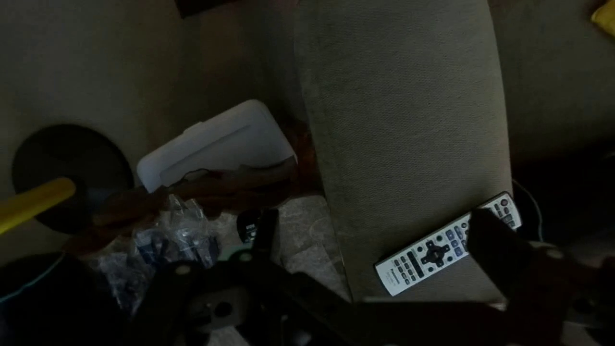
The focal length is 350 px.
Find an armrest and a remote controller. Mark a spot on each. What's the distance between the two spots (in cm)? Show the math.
Armrest: at (408, 120), depth ~ 42.5 cm
Remote controller: at (427, 254), depth ~ 46.0 cm
Offset in the image plane ~ 17.4 cm
Depth offset = 46.0 - 42.5 = 3.5 cm
Distance = sqrt(offset in the image plane**2 + depth offset**2) = sqrt(17.4**2 + 3.5**2) = 17.7 cm
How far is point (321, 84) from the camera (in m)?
0.443
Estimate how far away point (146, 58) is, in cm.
103.2
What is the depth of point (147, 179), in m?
1.012
